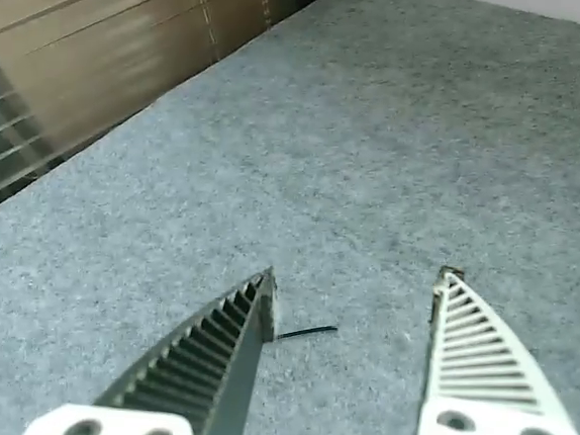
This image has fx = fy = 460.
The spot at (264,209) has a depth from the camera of 0.311 meters.
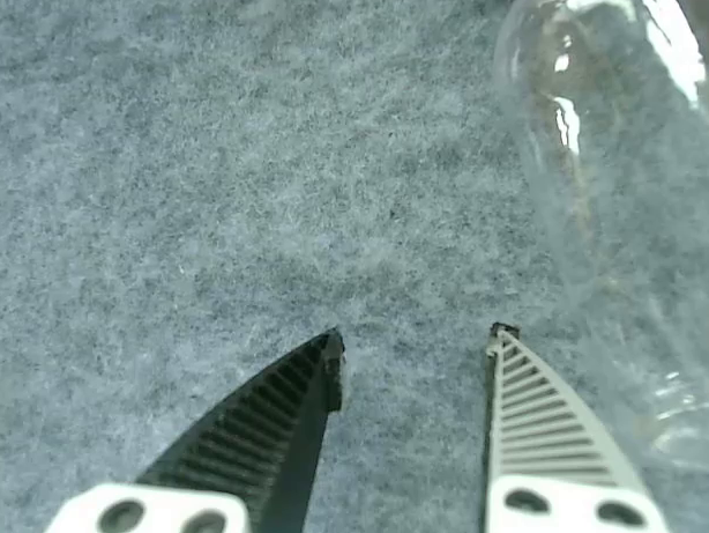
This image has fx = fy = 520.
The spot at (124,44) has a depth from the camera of 0.159 meters.
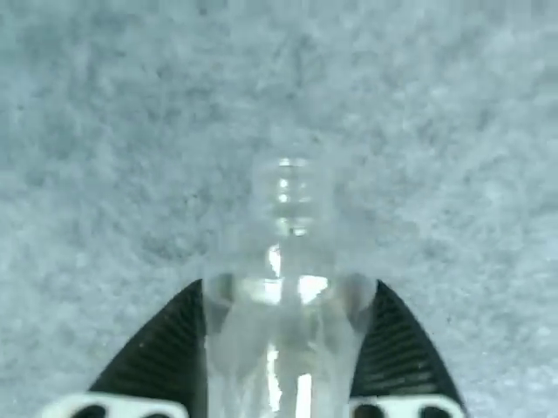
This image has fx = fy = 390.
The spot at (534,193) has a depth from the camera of 0.103 meters.
